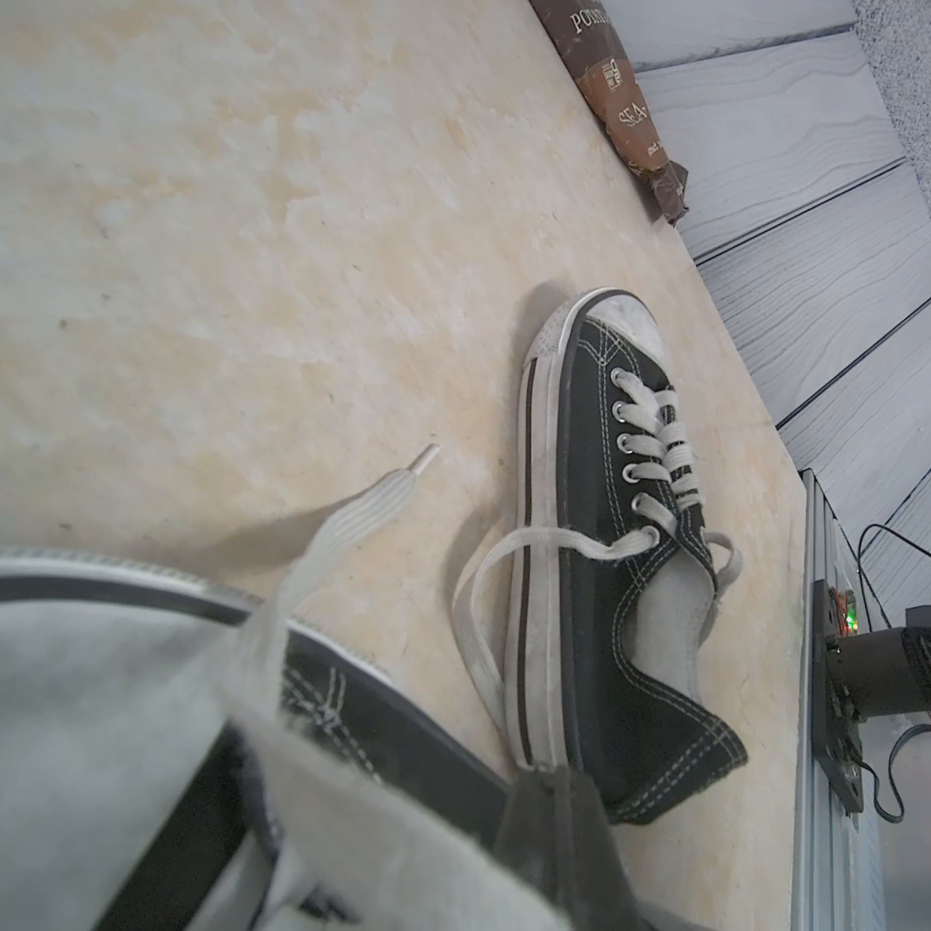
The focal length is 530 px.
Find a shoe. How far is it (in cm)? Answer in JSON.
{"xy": [594, 703], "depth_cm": 17.3}
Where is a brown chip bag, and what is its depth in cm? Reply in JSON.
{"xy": [589, 28], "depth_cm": 45.5}
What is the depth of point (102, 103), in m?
0.14
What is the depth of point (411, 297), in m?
0.21
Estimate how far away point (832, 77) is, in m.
0.52
